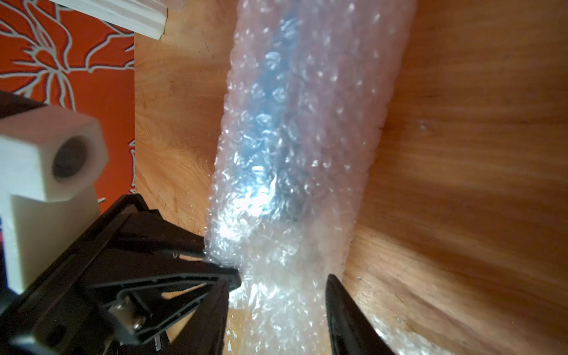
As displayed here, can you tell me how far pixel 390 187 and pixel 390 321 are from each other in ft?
0.228

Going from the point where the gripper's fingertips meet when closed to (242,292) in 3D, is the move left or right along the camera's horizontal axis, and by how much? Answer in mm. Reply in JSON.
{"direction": "left", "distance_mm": 24}

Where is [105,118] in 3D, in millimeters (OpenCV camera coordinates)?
(-459, -136, 529)

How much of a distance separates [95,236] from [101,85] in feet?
1.870

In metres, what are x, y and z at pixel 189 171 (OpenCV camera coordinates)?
(-0.136, -0.002, 0.306)

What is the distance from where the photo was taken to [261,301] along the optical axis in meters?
0.126

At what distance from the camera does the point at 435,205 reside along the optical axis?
96 mm

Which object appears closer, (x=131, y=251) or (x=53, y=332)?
(x=53, y=332)

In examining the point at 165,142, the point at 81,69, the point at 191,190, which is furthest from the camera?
the point at 81,69

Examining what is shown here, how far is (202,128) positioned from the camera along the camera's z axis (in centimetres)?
26.6

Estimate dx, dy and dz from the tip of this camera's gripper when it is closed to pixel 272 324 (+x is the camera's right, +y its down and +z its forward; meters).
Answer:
(-0.004, 0.040, 0.033)

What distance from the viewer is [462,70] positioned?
0.284 feet

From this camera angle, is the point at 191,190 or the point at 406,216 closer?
the point at 406,216

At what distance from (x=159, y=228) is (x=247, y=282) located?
72mm

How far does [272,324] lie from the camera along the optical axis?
128 mm

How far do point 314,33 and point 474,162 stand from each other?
3.34 inches

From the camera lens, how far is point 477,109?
8.4cm

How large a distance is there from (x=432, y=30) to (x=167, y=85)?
0.387 m

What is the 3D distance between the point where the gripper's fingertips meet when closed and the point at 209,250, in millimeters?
61

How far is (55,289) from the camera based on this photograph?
10.2 cm

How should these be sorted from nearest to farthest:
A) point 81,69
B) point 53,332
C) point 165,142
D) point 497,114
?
1. point 497,114
2. point 53,332
3. point 165,142
4. point 81,69

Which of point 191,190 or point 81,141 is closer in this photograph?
point 81,141

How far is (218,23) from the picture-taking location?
0.227 metres

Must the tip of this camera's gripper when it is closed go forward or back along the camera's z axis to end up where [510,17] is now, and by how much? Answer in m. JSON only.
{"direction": "back", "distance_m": 0.019}

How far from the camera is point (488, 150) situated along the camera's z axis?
3.24 inches

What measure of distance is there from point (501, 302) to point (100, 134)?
200 mm

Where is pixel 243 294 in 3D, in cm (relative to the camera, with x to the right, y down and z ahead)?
(-2.2, 7.4, 12.9)
